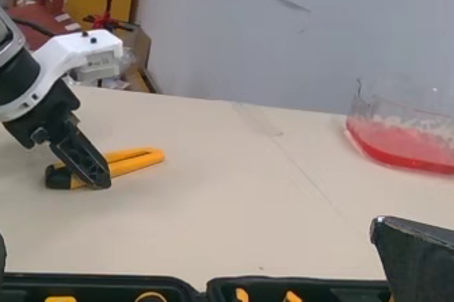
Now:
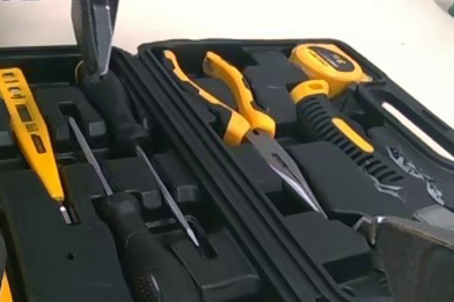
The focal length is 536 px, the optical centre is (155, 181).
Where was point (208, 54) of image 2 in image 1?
[287, 295]
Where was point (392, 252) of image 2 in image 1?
on the gripper
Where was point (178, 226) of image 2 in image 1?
out of view
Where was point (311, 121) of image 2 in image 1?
out of view
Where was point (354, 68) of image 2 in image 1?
out of view
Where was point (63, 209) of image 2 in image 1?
out of view
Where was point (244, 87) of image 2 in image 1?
out of view
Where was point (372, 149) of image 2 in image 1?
out of view
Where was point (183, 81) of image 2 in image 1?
out of view
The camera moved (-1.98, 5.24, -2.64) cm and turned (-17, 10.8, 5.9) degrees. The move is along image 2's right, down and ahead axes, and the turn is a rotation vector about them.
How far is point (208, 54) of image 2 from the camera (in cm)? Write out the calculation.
Match in image 1: (287, 295)
Lens distortion: small
Without the rotation = (287, 295) rotated by (17, -10.8, -5.9) degrees = (184, 125)
Parallax in y = 125 - 54 = 71 px
Pixels from centre = 125 - 181 = -56 px
Depth = (focal length × move down - pixels from centre × move ahead) / parallax = (536 × 5.24 - (-56) × (-2.64)) / 71 = (2808.64 - 147.84) / 71 = 2660.8 / 71 = 37.5 cm
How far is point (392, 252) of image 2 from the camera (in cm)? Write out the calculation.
Match in image 1: it moves with the camera, so can't triangulate
Depth ≈ 9.6 cm
